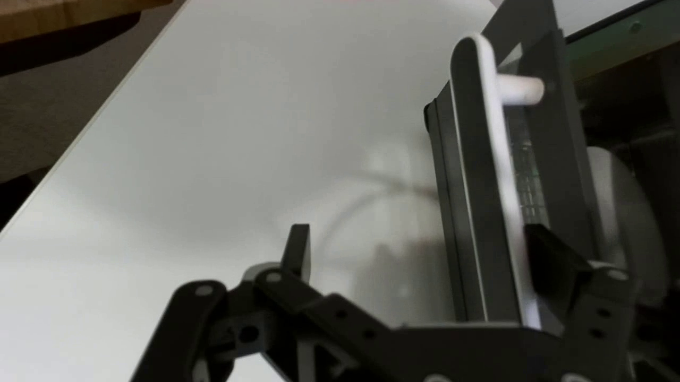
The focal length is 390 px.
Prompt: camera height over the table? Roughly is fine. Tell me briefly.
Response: The camera is 255 mm above the table.

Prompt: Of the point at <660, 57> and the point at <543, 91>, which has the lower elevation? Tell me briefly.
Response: Of the point at <660, 57> and the point at <543, 91>, the point at <543, 91> is lower.

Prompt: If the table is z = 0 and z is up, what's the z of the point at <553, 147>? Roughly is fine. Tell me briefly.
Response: Measured up from the table, the point at <553, 147> is at 154 mm.

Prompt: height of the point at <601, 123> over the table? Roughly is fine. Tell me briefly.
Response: Measured up from the table, the point at <601, 123> is at 115 mm.

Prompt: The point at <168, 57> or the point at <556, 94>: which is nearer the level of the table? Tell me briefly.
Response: Of the point at <168, 57> and the point at <556, 94>, the point at <168, 57> is lower.

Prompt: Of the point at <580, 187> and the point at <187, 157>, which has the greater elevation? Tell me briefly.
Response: The one that's higher is the point at <580, 187>.

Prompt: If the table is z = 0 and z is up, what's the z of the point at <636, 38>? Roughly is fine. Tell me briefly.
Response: Measured up from the table, the point at <636, 38> is at 173 mm.

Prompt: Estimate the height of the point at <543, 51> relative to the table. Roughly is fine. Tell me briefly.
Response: Relative to the table, the height of the point at <543, 51> is 158 mm.

